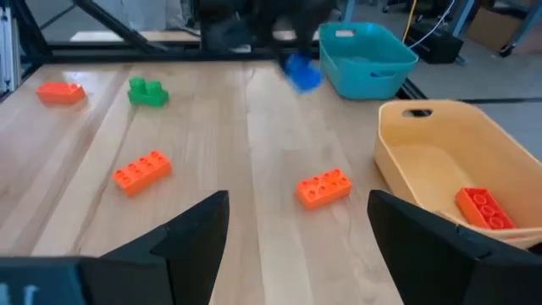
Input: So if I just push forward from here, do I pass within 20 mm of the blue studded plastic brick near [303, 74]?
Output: no
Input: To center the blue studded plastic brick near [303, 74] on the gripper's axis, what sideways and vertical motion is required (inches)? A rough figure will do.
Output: To center the blue studded plastic brick near [303, 74] on the tool axis, the gripper moves 1 in to the right and 1 in up.
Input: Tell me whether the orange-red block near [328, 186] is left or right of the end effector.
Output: Relative to the end effector, the orange-red block near [328, 186] falls on the right.
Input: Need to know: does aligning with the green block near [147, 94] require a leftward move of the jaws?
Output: yes
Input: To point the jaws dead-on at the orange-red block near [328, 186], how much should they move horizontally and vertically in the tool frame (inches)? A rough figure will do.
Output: To line the gripper up with the orange-red block near [328, 186] in its own frame, it should move 2 in to the right and 4 in down.
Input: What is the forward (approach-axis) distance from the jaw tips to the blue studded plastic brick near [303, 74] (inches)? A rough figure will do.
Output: The approach depth from the fingertips to the blue studded plastic brick near [303, 74] is about 11 in.
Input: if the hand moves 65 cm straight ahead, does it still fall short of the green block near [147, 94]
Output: no
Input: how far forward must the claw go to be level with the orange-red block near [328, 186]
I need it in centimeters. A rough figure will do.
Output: The approach-axis offset between the TCP and the orange-red block near [328, 186] is 20 cm.
